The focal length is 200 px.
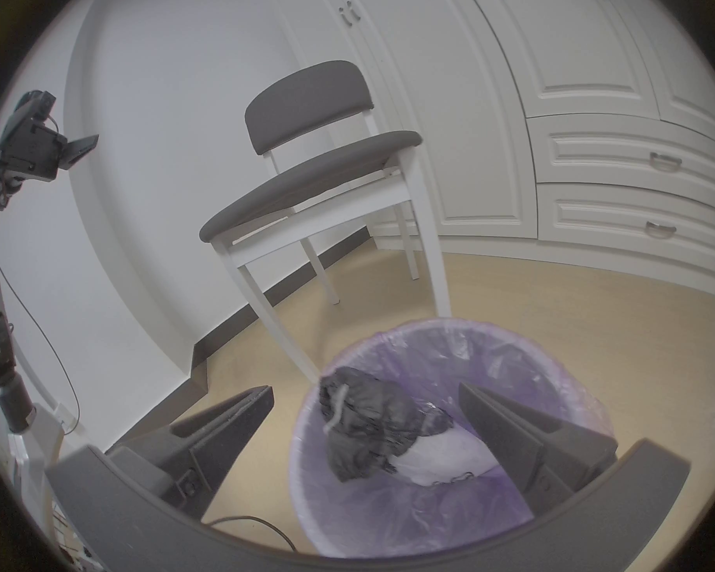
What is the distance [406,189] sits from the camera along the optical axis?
26.1 cm

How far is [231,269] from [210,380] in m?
0.644

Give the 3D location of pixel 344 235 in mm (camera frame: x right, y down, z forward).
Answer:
(-80, -312, 1239)

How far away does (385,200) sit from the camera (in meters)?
0.269

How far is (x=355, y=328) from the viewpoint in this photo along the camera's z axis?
2.080 feet

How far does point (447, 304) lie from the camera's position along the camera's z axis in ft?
1.149

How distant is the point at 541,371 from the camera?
0.374ft

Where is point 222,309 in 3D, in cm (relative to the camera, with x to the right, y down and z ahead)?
(-65.0, 11.4, 86.3)

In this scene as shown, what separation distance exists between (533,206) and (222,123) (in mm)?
1296

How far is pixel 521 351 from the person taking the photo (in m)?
0.135

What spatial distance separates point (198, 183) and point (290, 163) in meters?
0.469

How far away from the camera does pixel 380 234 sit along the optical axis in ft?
3.403

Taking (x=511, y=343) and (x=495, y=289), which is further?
(x=495, y=289)

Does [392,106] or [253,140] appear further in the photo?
[392,106]

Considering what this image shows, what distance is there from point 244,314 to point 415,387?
37.37 inches

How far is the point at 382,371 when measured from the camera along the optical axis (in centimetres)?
21.5

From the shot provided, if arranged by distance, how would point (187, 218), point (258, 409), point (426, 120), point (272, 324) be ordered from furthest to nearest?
point (187, 218) > point (426, 120) > point (272, 324) > point (258, 409)

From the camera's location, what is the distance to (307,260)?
1114 mm

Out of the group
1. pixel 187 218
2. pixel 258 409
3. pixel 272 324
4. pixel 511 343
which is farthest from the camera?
pixel 187 218

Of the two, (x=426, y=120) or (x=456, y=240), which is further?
(x=456, y=240)

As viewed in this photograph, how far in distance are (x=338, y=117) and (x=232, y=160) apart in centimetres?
61.0

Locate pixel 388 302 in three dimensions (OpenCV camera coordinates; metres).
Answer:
(0.108, 0.057, 0.686)

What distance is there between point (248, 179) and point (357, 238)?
73.0cm
